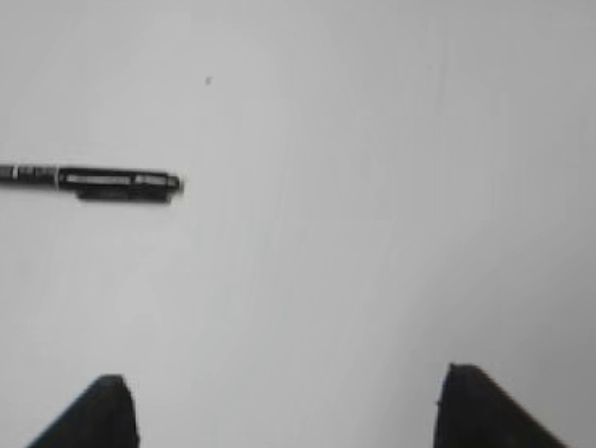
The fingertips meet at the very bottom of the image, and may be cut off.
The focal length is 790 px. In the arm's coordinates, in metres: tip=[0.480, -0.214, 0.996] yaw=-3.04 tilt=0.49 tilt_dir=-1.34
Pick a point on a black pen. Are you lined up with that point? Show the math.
Black pen: at (20, 175)
Going straight down, the gripper lands at: (317, 355)
Error right in the image: about -0.121 m
Error up in the image: about 0.076 m
Image right, in the arm's axes = (cos(yaw), sin(yaw)) = (cos(-3.04), sin(-3.04)) = (-0.995, -0.101)
Image up, in the arm's axes = (-sin(yaw), cos(yaw)) = (0.101, -0.995)
Move = error right * image right + error up * image up = -0.121 * (-0.995, -0.101) + 0.076 * (0.101, -0.995) = (0.128, -0.063) m
Target = tip + move = (0.480, -0.214) + (0.128, -0.063) = (0.608, -0.277) m
Length of the move = sqrt(0.128^2 + (-0.063)^2) = 0.143 m
Lined up (within 0.02 m)? 0.143 >= 0.02, so no
